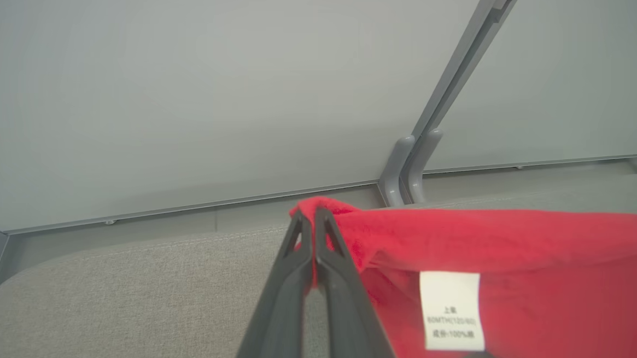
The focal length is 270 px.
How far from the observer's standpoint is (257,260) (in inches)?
11.06

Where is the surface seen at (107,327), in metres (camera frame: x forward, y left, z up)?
(0.225, 0.190, -0.134)

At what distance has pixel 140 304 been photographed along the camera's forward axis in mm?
241

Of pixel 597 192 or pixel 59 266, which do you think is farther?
pixel 597 192

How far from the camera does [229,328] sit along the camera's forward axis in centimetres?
23.4

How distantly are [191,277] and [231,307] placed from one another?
0.176ft

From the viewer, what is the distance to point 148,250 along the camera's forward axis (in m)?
0.283

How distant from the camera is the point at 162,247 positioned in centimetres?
28.6

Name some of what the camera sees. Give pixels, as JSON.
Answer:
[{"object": "grey post", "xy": [450, 81]}, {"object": "metal rail", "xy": [187, 207]}]

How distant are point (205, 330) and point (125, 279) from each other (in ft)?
0.336

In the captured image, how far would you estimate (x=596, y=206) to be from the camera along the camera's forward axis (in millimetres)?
379

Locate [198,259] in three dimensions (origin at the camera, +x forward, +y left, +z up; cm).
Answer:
(27.8, 12.7, -8.6)

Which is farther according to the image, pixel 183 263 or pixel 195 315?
pixel 183 263

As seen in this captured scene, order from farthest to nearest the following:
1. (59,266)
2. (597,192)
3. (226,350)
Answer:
(597,192) → (59,266) → (226,350)

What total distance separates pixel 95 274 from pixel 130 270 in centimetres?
3.4

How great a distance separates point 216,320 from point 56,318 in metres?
0.147

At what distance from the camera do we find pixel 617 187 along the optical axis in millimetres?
412

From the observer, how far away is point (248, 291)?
0.845 ft
